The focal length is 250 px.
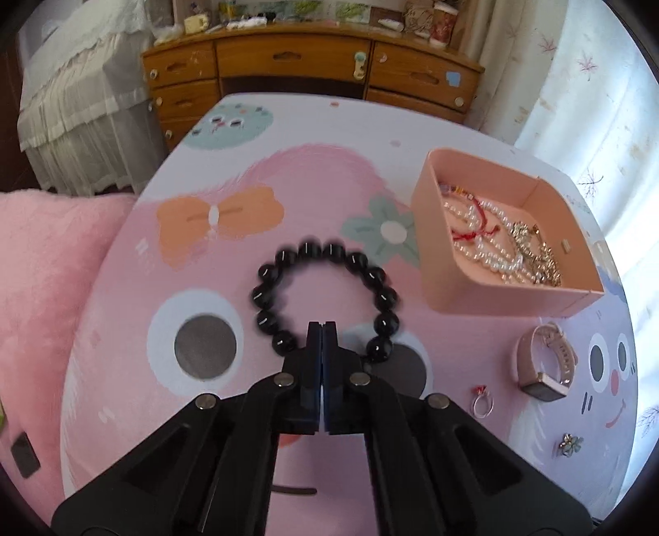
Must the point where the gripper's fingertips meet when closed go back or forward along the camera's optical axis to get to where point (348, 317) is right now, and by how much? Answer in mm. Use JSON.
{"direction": "forward", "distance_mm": 22}

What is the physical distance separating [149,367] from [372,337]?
0.474 ft

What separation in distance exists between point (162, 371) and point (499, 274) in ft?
0.851

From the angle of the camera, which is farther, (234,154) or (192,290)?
(234,154)

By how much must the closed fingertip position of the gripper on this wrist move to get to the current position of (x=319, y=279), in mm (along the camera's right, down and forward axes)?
(-2, -21, 35)

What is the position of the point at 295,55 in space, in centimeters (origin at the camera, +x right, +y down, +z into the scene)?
(-8.3, -62.1, 58.8)

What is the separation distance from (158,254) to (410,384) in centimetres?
20.0

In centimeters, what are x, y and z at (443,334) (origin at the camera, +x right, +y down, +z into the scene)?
(8.0, 5.0, 14.8)

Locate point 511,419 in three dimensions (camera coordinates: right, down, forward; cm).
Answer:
(13.2, 11.3, 11.2)

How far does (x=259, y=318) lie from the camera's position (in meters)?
0.144

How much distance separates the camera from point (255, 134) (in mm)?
255

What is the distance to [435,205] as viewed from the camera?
15.4 centimetres

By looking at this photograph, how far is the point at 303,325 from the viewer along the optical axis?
0.148m

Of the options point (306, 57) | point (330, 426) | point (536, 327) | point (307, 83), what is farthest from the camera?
point (307, 83)

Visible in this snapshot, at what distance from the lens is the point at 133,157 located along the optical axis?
33.60 inches

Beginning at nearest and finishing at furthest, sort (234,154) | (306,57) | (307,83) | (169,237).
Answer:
1. (169,237)
2. (234,154)
3. (306,57)
4. (307,83)

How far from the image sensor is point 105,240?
0.330m

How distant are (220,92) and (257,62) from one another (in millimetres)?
193

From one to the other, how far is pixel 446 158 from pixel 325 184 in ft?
0.363

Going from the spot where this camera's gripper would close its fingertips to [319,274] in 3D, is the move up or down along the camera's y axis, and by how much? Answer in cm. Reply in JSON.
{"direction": "up", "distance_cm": 2.4}

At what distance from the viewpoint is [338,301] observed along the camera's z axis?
0.158 metres

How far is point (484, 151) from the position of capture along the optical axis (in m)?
0.286

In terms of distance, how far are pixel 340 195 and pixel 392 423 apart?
0.181 meters

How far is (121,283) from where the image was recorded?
0.151 metres

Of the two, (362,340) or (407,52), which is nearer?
(362,340)

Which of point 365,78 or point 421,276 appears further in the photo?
point 365,78

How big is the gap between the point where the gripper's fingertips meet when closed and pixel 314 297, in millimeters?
30
